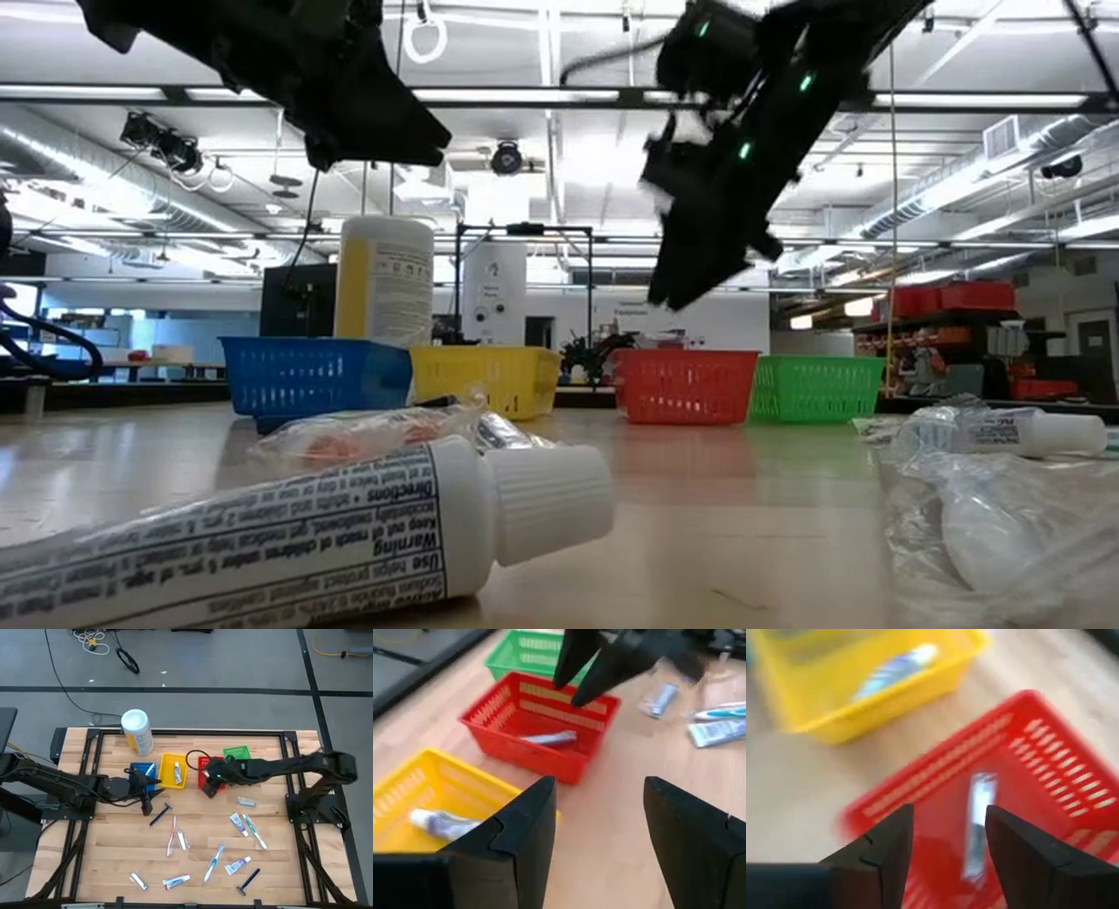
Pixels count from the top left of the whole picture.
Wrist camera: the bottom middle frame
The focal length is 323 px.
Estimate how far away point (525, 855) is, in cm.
6.7
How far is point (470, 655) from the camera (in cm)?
55.1
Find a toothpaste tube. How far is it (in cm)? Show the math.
Position in the image: (442, 823)
Edge pixels: (441, 838), (447, 813)
Size in pixels = sqrt((447 - 441)^2 + (838 - 813)^2) = 26 px
True size: about 2.2 cm
Distance from the camera = focal length * true size / size in pixels = 323 * 2.2 / 26 = 27.3 cm
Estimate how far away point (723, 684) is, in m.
0.51
